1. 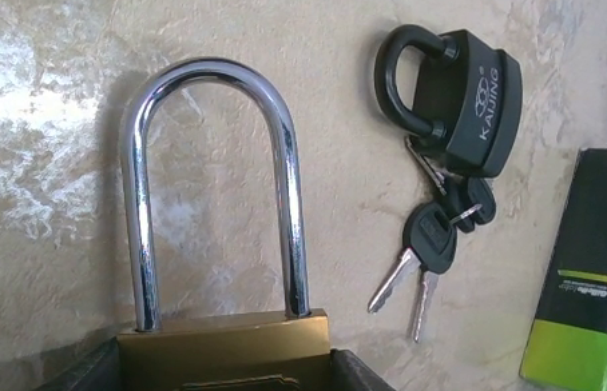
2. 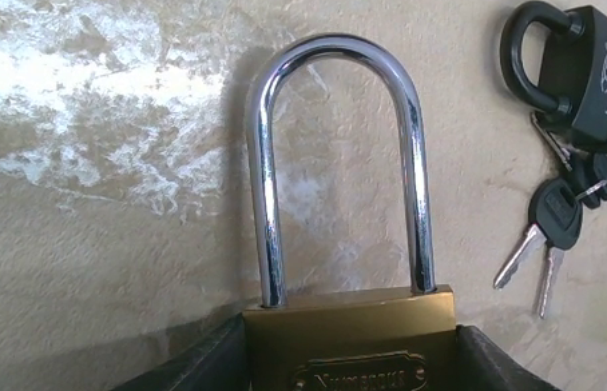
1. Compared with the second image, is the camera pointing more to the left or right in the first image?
right
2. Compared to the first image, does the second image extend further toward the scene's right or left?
left
